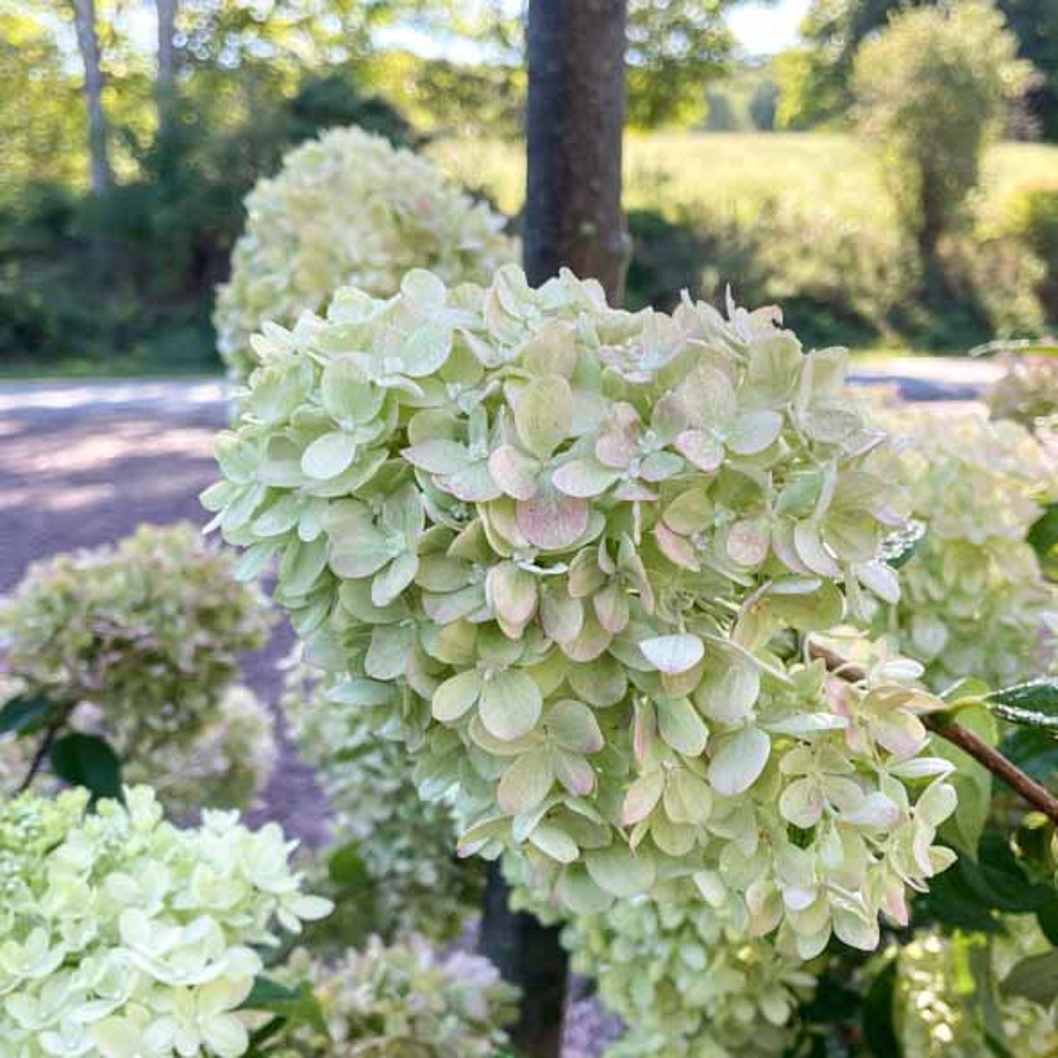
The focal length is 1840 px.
depth of the hydrangea floret at (601, 588) = 0.362 m
depth of point (381, 892) = 0.757 m
depth of point (397, 492) = 0.370 m
depth of point (472, 424) = 0.366 m
depth of point (604, 565) = 0.360 m
distance between the hydrangea floret at (601, 588) and point (397, 492) = 0.046 m
